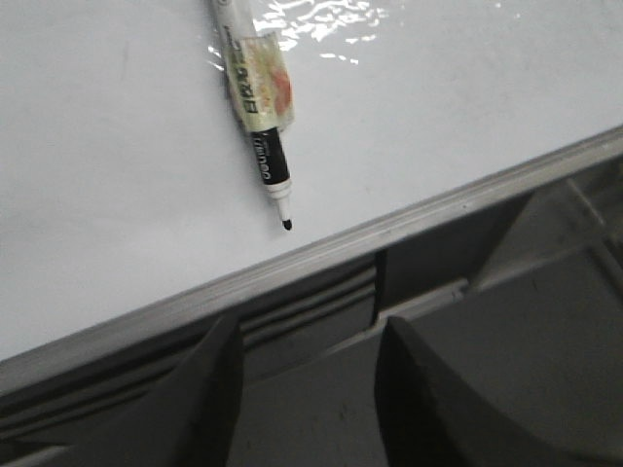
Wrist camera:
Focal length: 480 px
Q: Give me the range from the camera to point column 387, row 221. In inches, please. No need to be exact.
A: 12
Q: Which one is closer to the lens, point column 6, row 380 or point column 384, row 437, in this image?
A: point column 384, row 437
Q: From where this photo was taken, how far away is point column 267, row 26 in inches? No need to be exact.
A: 9
Q: What is the distance between the camera and the rail located at column 399, row 222 in inches? No need to be exact.
A: 12
